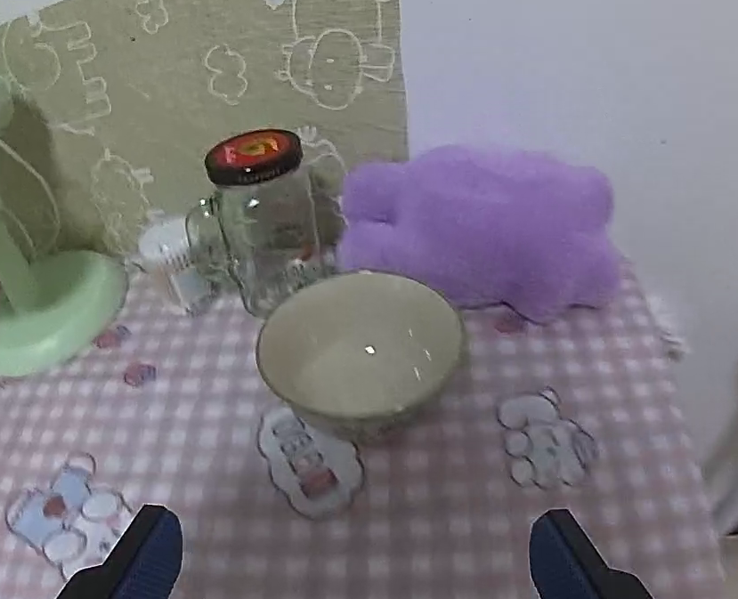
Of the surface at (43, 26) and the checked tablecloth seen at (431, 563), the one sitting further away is the surface at (43, 26).
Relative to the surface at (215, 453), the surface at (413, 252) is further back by 6.5 cm.
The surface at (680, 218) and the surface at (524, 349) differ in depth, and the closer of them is the surface at (524, 349).
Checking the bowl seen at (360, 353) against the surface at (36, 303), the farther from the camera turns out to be the surface at (36, 303).
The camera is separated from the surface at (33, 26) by 38.7 cm.
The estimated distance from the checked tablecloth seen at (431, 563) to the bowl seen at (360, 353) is 14.7 cm.
